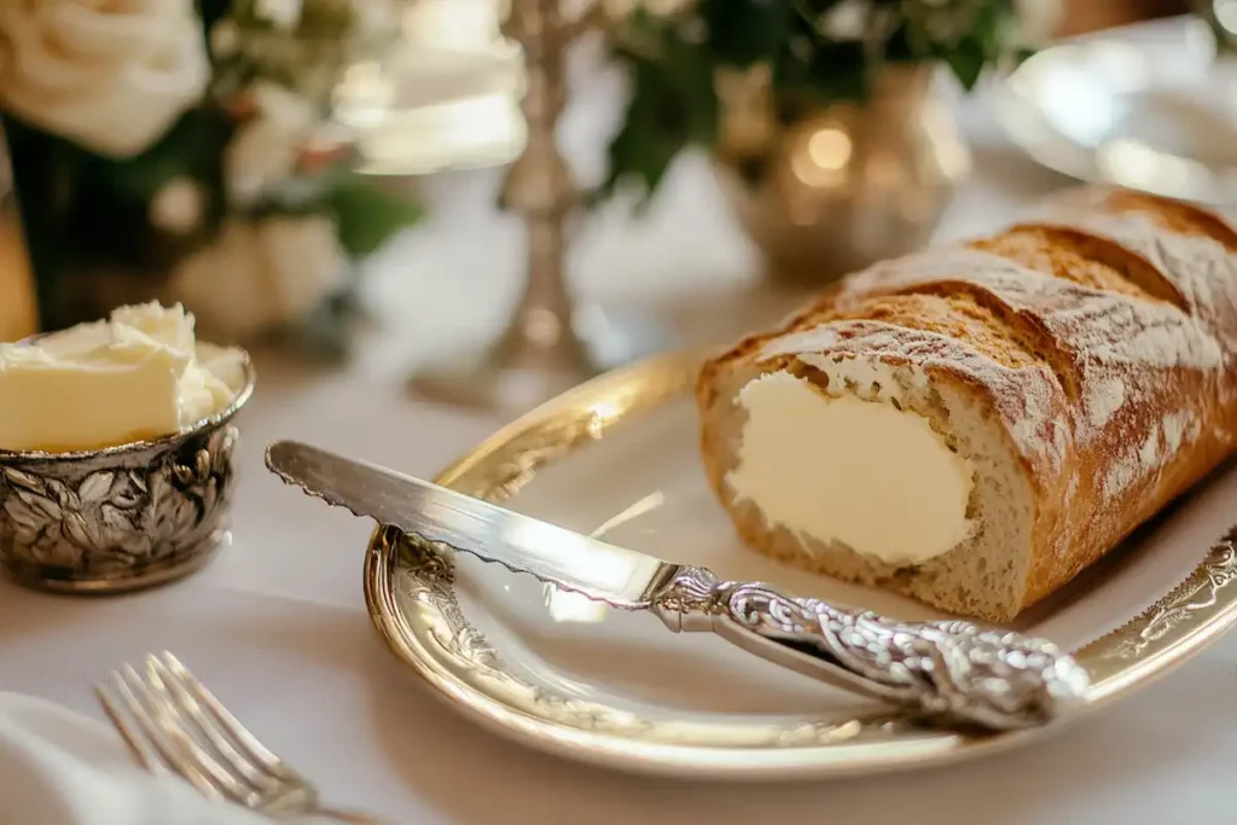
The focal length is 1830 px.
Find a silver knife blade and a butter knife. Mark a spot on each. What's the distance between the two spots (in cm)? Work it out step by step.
Silver knife blade: at (474, 527), depth: about 48.4 cm
Butter knife: at (724, 609), depth: about 44.9 cm
Gap across the image: about 6.7 cm
Depth gap = 48.4 - 44.9 = 3.5 cm
Straight-line distance = sqrt(gap across the image^2 + depth gap^2) = sqrt(6.7^2 + 3.5^2) = 7.6 cm
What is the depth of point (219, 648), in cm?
48.0
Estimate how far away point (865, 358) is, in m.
0.489
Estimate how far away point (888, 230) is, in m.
0.698
